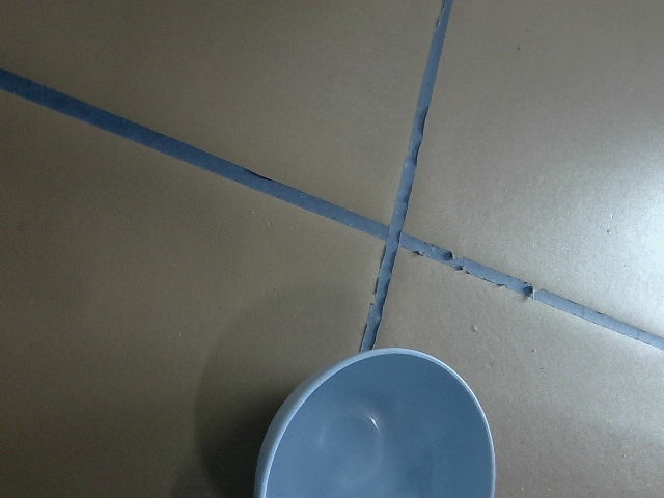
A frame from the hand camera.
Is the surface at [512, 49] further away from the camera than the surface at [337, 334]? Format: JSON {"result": true}
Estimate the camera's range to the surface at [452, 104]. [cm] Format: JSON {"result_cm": 34.6}
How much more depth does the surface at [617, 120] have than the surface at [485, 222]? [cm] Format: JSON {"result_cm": 7.3}
